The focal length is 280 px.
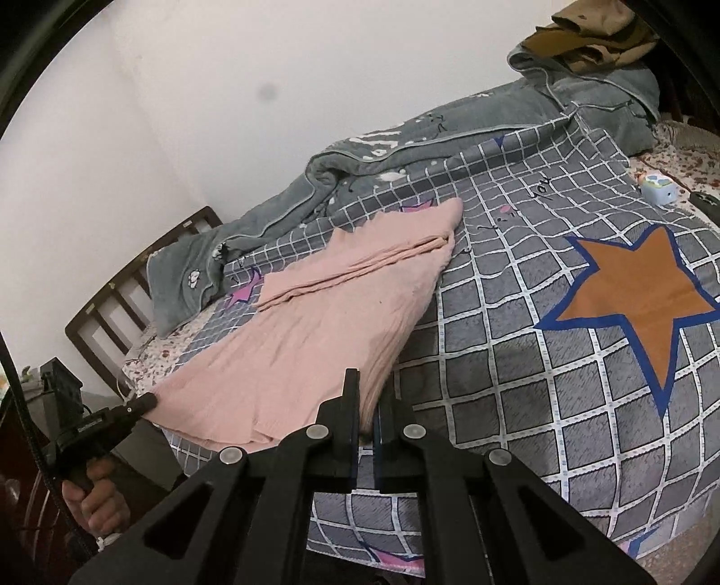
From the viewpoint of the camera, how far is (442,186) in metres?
0.540

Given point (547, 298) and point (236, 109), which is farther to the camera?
point (236, 109)

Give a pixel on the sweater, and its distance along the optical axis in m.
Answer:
[324, 332], 0.311 m

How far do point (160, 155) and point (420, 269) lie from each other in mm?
1509

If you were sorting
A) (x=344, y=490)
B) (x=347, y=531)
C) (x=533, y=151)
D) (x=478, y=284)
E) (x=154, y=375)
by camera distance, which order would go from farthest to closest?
(x=154, y=375), (x=533, y=151), (x=478, y=284), (x=347, y=531), (x=344, y=490)

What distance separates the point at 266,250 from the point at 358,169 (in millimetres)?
322

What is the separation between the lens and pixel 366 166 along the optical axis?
2.026 ft

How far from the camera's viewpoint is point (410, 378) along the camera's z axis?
22.5cm

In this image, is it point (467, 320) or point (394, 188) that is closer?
point (467, 320)

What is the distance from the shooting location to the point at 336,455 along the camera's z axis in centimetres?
7.3

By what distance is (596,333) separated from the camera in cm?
15.0

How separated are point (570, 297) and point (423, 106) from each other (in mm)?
885

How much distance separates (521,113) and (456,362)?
56.8 centimetres

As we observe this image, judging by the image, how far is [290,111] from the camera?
86.6 centimetres

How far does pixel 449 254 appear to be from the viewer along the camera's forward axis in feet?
1.066

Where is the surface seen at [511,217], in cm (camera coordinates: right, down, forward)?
(19.9, -12.1, 32.6)

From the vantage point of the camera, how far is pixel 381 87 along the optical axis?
0.741m

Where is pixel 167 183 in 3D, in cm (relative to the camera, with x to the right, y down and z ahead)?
(-100.1, -62.1, 103.7)
